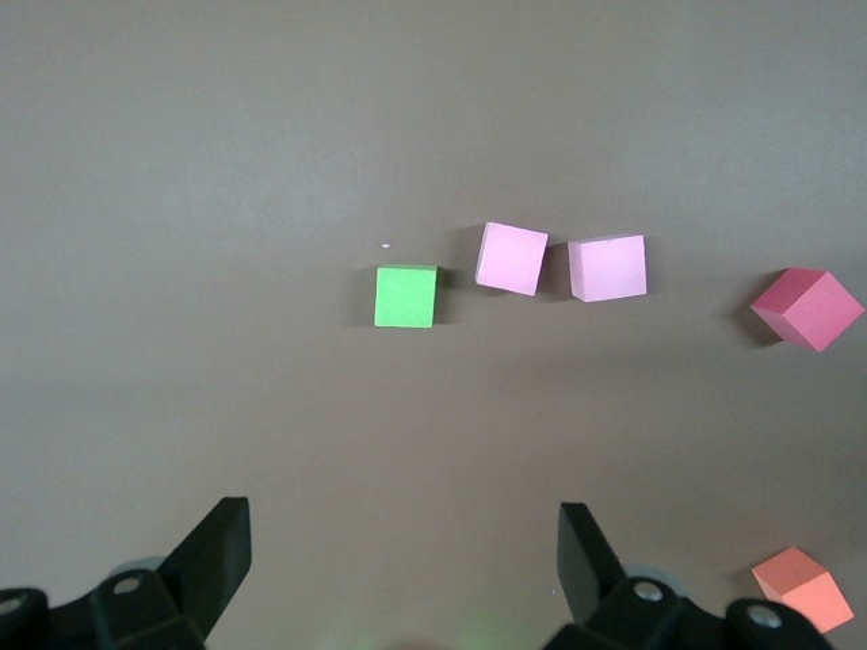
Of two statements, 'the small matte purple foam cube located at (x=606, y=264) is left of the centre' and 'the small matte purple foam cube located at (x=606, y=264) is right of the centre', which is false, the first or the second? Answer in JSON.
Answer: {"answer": "the first"}
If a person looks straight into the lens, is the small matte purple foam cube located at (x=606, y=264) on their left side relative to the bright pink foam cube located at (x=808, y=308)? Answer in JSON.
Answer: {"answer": "no"}
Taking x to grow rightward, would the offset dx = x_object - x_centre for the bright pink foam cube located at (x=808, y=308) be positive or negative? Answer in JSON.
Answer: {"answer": "positive"}
